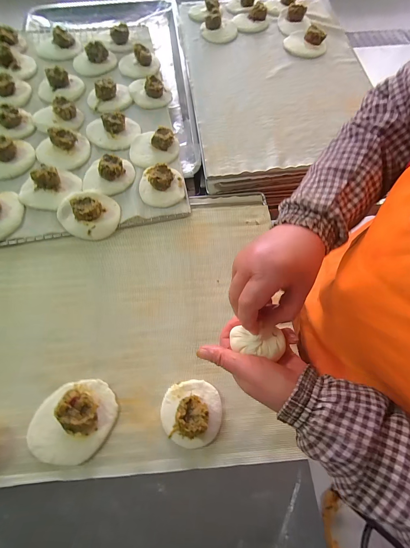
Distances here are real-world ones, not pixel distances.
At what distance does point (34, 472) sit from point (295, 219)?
0.436 meters

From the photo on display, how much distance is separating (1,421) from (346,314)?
1.458 ft

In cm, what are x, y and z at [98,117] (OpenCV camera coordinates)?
(-21.9, -32.2, 51.0)

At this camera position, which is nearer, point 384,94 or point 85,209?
point 384,94

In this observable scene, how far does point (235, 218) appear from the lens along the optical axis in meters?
0.448

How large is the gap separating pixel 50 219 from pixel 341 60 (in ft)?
2.437

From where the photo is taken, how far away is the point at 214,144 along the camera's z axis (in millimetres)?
480

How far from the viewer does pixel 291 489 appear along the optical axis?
0.383 m

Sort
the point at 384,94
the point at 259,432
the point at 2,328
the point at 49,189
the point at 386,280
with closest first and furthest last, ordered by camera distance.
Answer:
1. the point at 386,280
2. the point at 384,94
3. the point at 259,432
4. the point at 2,328
5. the point at 49,189

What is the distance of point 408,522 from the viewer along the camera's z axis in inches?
6.83

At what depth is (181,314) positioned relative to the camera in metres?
0.385

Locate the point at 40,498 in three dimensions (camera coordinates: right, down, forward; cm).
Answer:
(-24.8, 33.9, 37.4)

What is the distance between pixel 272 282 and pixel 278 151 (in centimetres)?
36.7

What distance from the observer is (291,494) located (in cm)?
37.8

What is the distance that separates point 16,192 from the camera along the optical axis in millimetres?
444

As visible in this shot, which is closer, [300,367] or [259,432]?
[300,367]

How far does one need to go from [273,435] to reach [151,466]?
16.3 centimetres

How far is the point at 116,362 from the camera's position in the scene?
359 mm

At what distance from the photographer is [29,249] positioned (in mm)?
415

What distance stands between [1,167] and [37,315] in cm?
29.7

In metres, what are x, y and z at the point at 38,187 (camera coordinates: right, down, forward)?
(-0.294, -0.152, 0.438)

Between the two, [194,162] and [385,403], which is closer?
[385,403]

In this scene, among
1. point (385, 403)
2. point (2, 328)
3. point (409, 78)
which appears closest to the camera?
point (385, 403)
